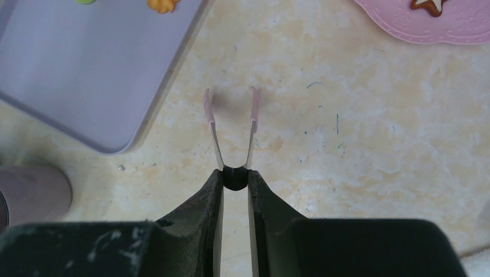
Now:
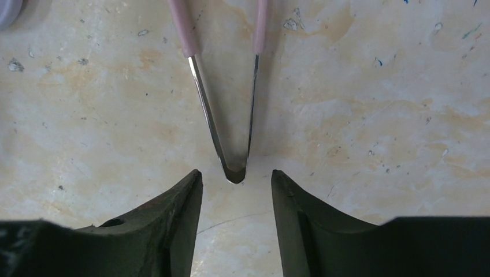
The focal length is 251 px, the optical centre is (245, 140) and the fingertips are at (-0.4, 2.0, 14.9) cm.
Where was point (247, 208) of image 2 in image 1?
[238, 249]
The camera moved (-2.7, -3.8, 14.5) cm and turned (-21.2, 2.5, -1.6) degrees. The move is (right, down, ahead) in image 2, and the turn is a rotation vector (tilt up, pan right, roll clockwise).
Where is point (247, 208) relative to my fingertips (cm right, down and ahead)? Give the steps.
In image 1: (238, 249)
Lens distortion: small
Without the rotation = (238, 249) rotated by (21.2, -2.5, 1.6) degrees = (226, 150)
Disparity in y = 150 − 208 = -58 px
Pixels from centre = 150 − 140 = 10 px
Depth = (focal length × move down − pixels from centre × move ahead) / disparity = (251 × (-3.8) − 10 × 14.5) / (-58) = (-953.8 − 145) / (-58) = -1098.8 / (-58) = 18.9 cm
Right of the camera = (x − centre x) × depth / focal length = (247 − 245) × 18.9 / 251 = 0.2 cm
Down from the camera = (y − centre y) × depth / focal length = (208 − 140) × 18.9 / 251 = 5.1 cm
From the fingertips = (right, down, depth) − fingertips = (0.2, 5.1, 18.9) − (-0.4, 2.0, 14.9) = (0.6, 3.1, 4.0) cm
Between the fingers? no
